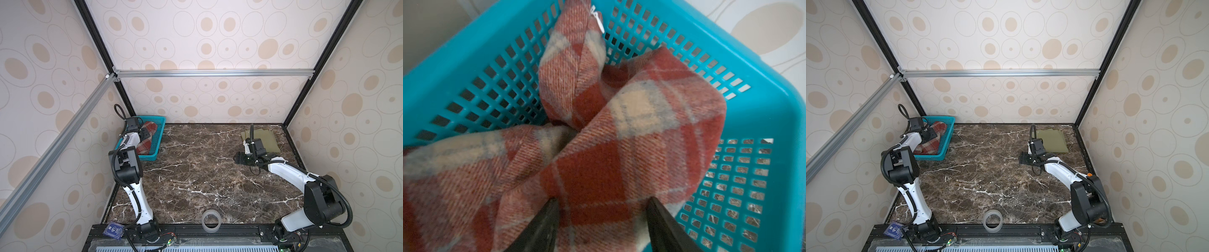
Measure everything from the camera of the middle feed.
What's the distance between the gripper's fingertips and the plaid skirt at (620,152), in cm?
Answer: roughly 4 centimetres
